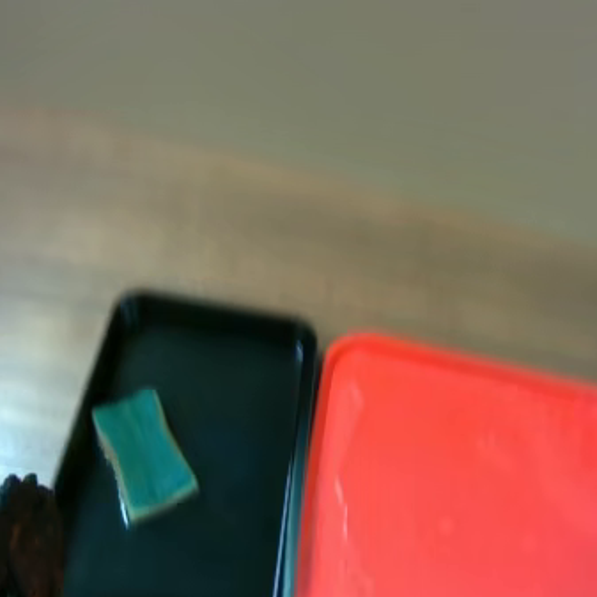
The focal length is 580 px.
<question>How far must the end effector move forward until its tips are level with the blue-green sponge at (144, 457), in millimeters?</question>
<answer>283 mm</answer>
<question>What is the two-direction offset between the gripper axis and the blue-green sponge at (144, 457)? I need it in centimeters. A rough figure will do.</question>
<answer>16 cm to the left / 23 cm down</answer>
